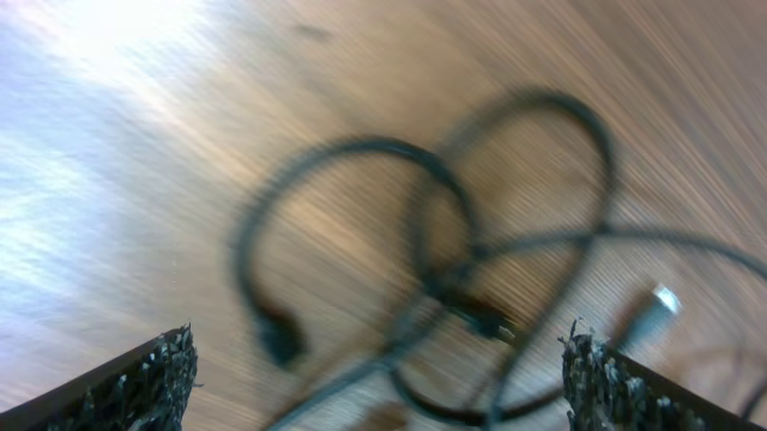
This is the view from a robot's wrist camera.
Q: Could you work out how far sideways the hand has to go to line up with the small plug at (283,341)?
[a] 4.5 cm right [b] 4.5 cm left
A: [b]
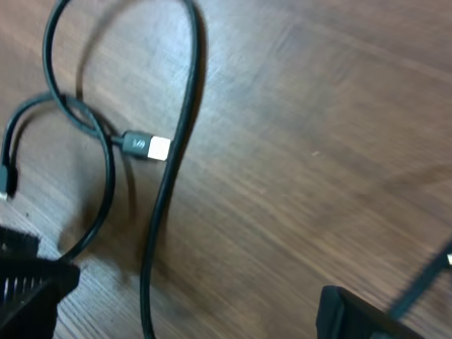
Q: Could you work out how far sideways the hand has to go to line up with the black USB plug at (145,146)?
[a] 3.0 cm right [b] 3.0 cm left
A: [b]
